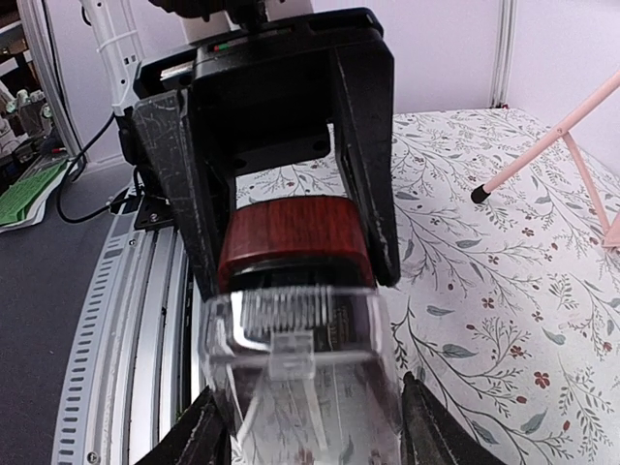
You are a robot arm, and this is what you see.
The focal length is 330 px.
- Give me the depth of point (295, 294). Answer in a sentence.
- In this image, the depth of point (295, 294) is roughly 7 cm.
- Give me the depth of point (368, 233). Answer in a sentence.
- In this image, the depth of point (368, 233) is roughly 10 cm.
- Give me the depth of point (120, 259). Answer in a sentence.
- In this image, the depth of point (120, 259) is roughly 38 cm.
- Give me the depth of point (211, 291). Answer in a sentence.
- In this image, the depth of point (211, 291) is roughly 10 cm.
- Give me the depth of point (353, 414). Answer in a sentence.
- In this image, the depth of point (353, 414) is roughly 7 cm.
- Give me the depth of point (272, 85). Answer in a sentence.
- In this image, the depth of point (272, 85) is roughly 11 cm.
